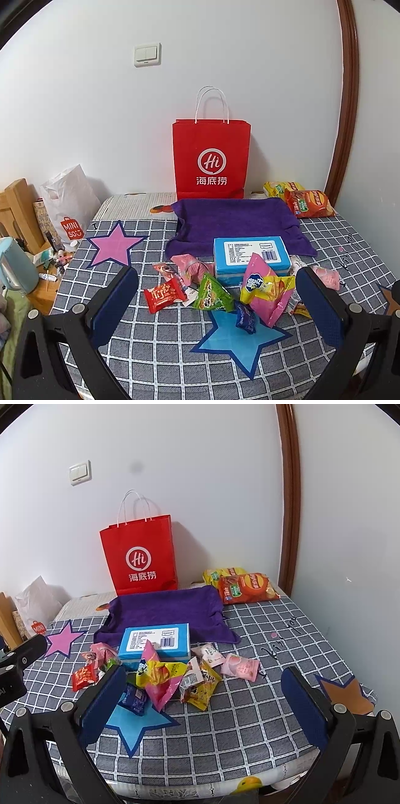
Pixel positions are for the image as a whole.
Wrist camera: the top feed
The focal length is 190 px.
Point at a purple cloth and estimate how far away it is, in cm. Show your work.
Location: (236, 223)
Opposite edges: (176, 229), (300, 226)
Size in the image = sqrt((300 - 176)^2 + (229 - 226)^2) = 124 px
Actual size: about 34.1 cm
Distance = focal length * actual size / size in the image = 190 * 34.1 / 124 = 52.2 cm
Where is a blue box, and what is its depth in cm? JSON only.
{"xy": [229, 262], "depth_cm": 35.9}
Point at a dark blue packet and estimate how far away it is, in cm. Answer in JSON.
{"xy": [246, 317], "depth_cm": 28.1}
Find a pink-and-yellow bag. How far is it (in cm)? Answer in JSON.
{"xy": [265, 288], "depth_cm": 30.2}
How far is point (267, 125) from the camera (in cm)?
62.8
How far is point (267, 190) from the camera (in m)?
0.69
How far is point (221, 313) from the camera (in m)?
0.32
